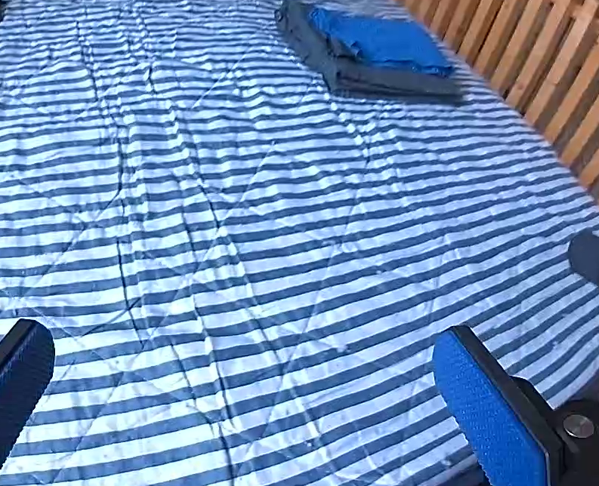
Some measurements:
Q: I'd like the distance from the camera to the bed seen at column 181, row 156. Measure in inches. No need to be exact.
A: 18 inches
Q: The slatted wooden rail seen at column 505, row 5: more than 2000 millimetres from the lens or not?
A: no
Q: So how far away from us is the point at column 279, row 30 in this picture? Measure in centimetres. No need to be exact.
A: 71 centimetres
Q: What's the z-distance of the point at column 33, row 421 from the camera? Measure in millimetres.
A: 264 millimetres
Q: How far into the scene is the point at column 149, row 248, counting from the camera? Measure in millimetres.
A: 385 millimetres
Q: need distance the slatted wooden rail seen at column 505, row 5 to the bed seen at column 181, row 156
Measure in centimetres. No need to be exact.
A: 72 centimetres
